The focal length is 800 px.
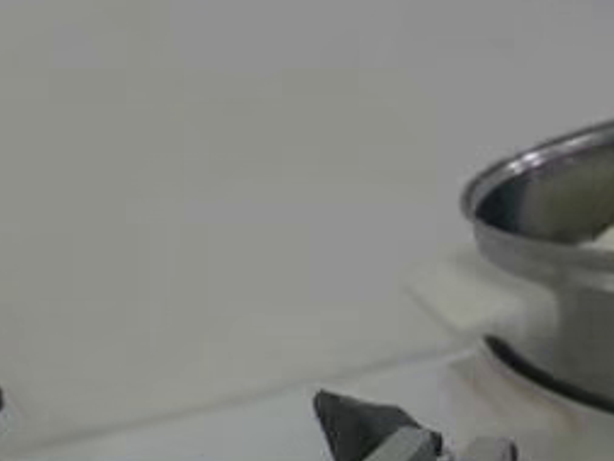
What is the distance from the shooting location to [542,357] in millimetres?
405

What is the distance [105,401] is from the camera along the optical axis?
74.7cm

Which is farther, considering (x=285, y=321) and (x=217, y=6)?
(x=285, y=321)

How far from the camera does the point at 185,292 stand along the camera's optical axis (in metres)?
0.737

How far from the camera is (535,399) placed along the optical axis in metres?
0.409

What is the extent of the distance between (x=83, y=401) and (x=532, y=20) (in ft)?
1.741

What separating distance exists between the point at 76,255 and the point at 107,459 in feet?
0.611

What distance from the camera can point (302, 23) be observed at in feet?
2.310

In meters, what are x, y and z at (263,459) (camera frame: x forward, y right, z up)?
(0.668, -0.038, -0.188)

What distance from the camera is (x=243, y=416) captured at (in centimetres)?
73.8

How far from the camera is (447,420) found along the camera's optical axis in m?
0.683

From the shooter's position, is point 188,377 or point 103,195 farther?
point 188,377

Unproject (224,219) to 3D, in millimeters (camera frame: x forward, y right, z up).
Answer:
(729, -76, 10)

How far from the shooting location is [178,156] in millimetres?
708

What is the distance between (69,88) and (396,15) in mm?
292

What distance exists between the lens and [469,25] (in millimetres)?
733

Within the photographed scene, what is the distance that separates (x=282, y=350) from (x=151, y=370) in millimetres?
125

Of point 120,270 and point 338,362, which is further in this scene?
point 338,362

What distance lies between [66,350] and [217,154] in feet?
0.764

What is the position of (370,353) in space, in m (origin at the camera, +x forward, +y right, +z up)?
(0.782, 0.055, -0.114)

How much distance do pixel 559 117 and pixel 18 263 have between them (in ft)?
1.650
